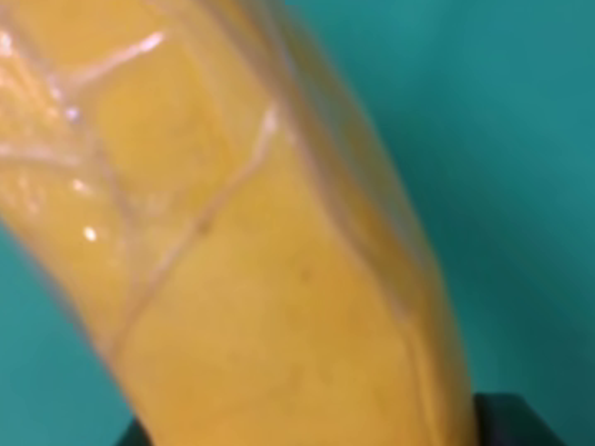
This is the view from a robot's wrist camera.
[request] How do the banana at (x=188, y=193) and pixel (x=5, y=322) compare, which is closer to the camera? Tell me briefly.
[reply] the banana at (x=188, y=193)
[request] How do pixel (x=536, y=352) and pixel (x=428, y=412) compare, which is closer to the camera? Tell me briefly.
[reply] pixel (x=428, y=412)
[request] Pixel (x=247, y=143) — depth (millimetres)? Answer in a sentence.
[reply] It's 84 mm away.
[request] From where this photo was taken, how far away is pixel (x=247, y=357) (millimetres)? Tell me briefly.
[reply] About 87 mm from the camera.
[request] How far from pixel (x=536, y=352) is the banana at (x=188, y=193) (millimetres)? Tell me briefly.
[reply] Estimated: 237 mm.
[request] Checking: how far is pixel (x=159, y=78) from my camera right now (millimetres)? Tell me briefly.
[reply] Depth: 82 mm.
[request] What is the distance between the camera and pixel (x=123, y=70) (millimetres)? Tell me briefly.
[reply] 82 mm from the camera.
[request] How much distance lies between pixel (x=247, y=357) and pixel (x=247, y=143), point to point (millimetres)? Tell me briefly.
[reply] roughly 19 mm
